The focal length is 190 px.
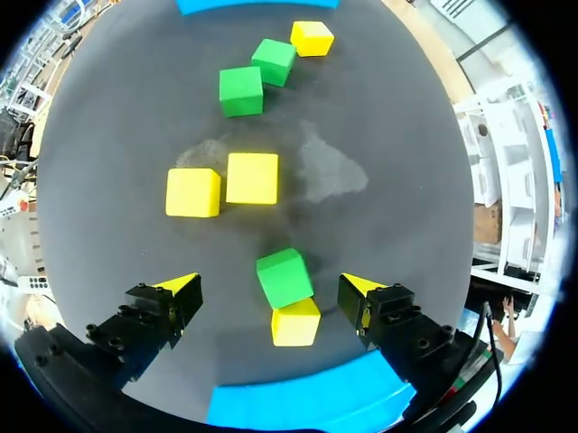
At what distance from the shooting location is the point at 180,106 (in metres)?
0.133

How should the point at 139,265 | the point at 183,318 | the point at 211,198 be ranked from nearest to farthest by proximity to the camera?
the point at 183,318 < the point at 211,198 < the point at 139,265

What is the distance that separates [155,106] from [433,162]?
0.281m

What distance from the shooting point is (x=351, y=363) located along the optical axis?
0.142 meters

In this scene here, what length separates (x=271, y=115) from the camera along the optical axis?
0.451ft

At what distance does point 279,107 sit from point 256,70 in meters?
0.038

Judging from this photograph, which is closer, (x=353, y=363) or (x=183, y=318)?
(x=183, y=318)

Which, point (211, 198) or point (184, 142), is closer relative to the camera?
point (211, 198)

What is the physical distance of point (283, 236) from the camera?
0.456ft

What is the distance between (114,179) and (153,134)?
5.8 centimetres

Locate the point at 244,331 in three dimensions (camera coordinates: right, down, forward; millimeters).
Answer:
(-28, 104, 138)

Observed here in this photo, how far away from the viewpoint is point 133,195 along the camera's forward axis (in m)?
0.132

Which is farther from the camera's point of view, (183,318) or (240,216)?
(240,216)

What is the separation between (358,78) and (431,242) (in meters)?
0.179

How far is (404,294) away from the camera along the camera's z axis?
0.205ft

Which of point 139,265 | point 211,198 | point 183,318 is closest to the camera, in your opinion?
point 183,318

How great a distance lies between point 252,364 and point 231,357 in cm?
2.2

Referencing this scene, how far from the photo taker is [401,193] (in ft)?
0.472

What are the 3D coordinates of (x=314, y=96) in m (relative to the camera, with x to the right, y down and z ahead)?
(0.031, -0.096, 0.139)

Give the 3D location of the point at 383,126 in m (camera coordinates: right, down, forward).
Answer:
(0.096, -0.076, 0.142)

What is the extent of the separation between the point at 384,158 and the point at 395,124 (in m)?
0.041

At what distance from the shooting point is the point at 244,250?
13.8cm

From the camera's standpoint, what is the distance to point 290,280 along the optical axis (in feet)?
0.356
